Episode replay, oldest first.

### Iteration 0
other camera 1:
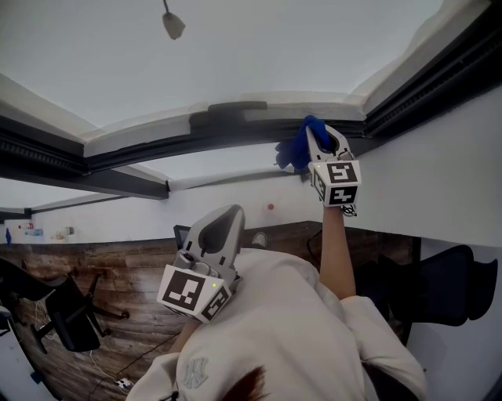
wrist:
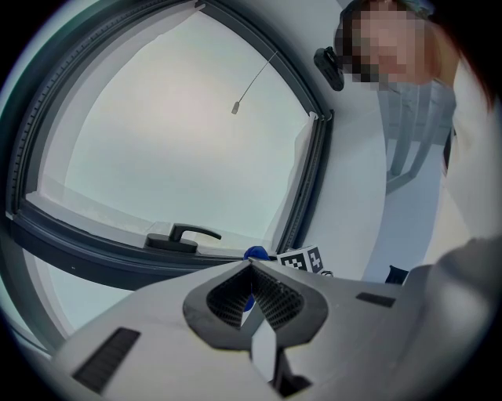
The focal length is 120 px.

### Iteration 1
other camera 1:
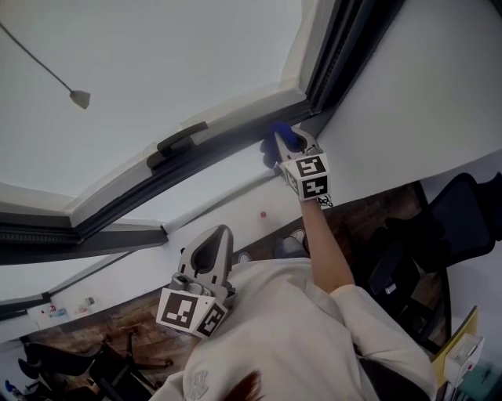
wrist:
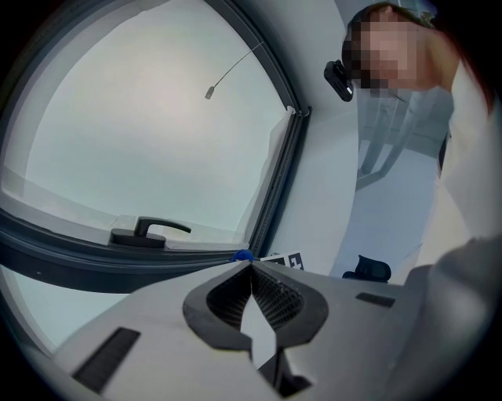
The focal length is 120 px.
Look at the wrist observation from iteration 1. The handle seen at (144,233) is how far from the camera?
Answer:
191 mm
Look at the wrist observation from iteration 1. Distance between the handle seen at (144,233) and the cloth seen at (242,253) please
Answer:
263 mm
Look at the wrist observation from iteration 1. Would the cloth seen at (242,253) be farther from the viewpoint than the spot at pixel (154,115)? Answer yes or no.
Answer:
yes
